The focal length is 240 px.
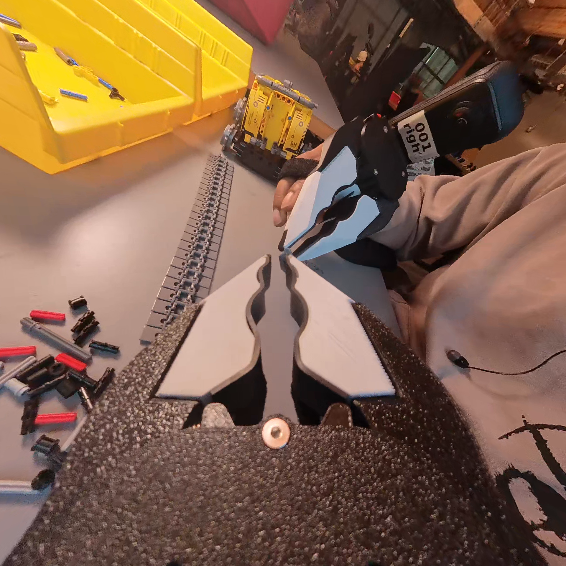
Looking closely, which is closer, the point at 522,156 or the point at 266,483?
the point at 266,483

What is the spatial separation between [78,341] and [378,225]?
24.1 cm

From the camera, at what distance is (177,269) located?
8.56 inches

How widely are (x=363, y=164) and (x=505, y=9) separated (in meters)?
7.435

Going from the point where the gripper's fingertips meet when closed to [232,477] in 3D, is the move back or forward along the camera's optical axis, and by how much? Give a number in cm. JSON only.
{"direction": "back", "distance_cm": 10.7}

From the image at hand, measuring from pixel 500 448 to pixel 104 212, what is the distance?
0.422 m

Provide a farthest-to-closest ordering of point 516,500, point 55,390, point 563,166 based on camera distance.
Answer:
point 563,166 > point 516,500 > point 55,390

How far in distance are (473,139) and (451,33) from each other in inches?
270.57

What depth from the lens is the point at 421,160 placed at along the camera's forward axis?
21.7 cm

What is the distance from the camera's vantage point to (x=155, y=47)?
11.13 inches

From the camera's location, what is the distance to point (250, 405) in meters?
0.182

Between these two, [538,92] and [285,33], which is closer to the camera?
[285,33]

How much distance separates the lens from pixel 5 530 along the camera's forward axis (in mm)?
103

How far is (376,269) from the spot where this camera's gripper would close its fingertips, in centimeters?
30.8

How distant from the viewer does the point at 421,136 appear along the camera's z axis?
201 mm

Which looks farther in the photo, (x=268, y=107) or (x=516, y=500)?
(x=268, y=107)

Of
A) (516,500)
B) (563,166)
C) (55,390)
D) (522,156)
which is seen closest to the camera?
(55,390)

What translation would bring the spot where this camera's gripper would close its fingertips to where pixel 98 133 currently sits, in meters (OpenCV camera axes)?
(-0.158, -0.113, 0.050)

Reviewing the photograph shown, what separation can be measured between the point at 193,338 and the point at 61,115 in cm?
32.5

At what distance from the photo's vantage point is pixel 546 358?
0.221m

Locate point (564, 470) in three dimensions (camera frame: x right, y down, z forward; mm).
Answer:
(226, 151, 191)

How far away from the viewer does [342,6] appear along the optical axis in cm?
376.7

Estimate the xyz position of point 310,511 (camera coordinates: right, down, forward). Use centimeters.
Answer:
(0.5, 4.0, 4.1)

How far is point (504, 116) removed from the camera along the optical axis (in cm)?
15.2

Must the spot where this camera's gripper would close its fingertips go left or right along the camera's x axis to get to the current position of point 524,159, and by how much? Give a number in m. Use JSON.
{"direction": "right", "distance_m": 0.325}

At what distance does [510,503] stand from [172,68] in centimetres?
57.5

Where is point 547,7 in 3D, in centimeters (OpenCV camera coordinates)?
(441.8, -461.0, 396.9)
